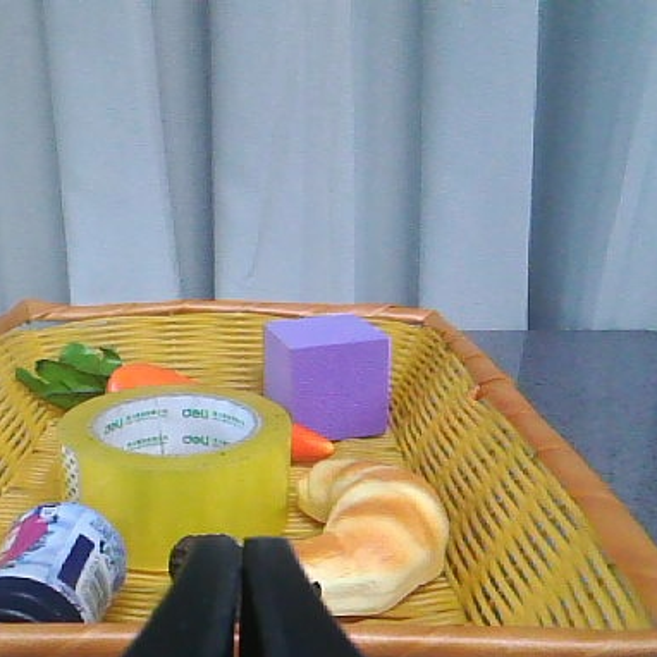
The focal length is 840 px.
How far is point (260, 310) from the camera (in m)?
0.564
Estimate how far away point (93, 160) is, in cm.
71.0
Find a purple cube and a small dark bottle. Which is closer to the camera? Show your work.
Purple cube: at (329, 372), depth ≈ 47.8 cm
Small dark bottle: at (42, 570), depth ≈ 26.7 cm
Comparison: 26.7 < 47.8
Closer to the camera: small dark bottle
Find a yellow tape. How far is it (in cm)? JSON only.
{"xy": [178, 461], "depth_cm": 35.6}
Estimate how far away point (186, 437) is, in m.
0.442
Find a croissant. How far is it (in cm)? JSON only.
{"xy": [374, 532], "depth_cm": 32.2}
